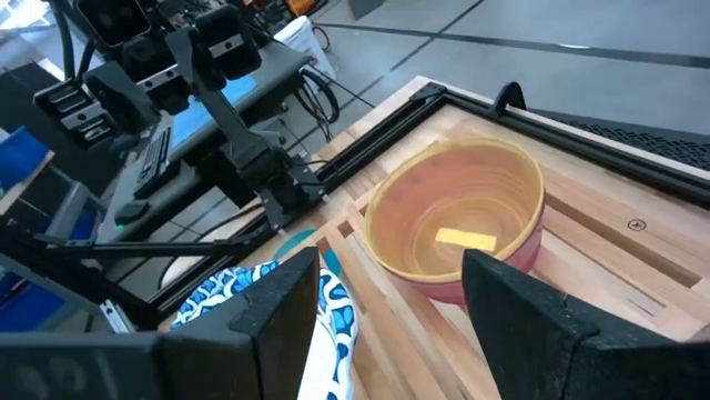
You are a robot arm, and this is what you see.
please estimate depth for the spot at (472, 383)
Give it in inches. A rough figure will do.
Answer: 8
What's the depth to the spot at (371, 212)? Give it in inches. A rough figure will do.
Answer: 10
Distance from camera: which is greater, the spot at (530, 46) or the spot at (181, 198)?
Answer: spot at (530, 46)
